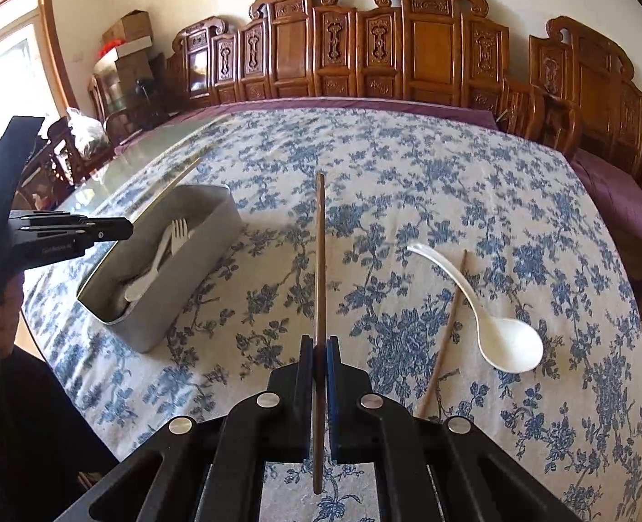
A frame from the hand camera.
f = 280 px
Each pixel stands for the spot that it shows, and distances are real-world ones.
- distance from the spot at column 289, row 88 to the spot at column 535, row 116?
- 1194 mm
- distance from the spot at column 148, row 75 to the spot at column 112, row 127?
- 521 mm
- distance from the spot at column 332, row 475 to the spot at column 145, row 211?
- 356 mm
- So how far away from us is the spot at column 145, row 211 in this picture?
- 312 mm
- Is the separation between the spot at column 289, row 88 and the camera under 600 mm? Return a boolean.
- false
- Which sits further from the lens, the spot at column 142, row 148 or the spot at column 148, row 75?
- the spot at column 148, row 75
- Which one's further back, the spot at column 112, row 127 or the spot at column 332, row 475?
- the spot at column 112, row 127
